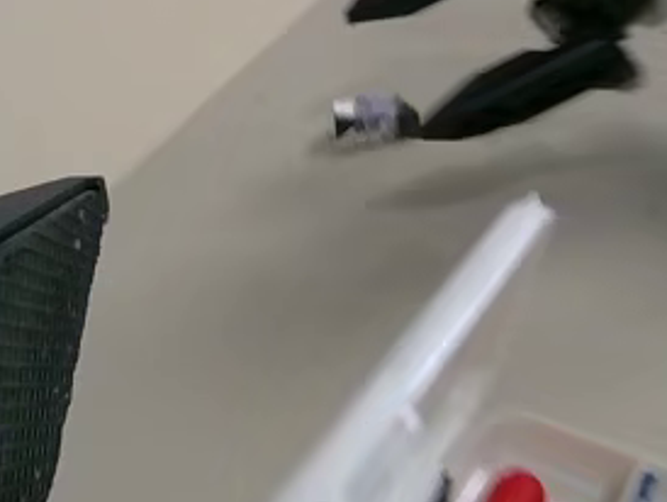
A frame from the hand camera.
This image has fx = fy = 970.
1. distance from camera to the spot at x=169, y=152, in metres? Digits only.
0.457
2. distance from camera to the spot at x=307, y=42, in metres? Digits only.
0.531
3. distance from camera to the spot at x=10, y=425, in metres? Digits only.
0.079
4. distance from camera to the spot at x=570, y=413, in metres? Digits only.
0.302
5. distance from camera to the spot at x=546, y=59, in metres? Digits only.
0.348
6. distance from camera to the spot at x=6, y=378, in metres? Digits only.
0.078
